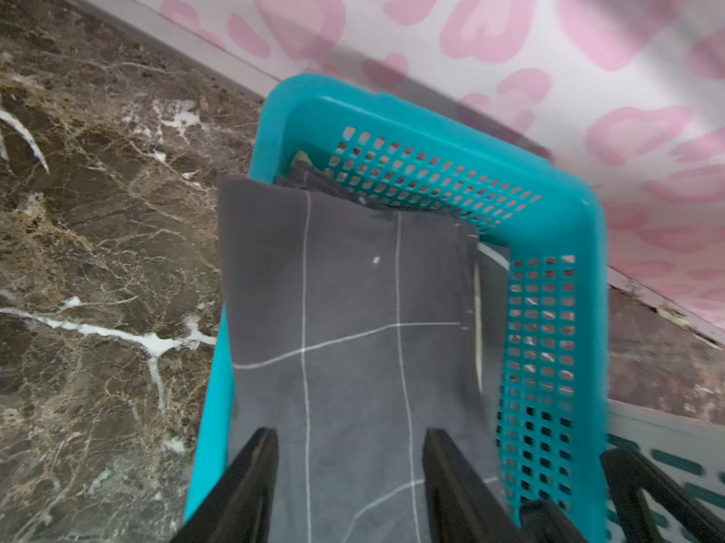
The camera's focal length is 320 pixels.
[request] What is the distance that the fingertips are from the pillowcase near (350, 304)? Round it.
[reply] Approx. 9 centimeters.
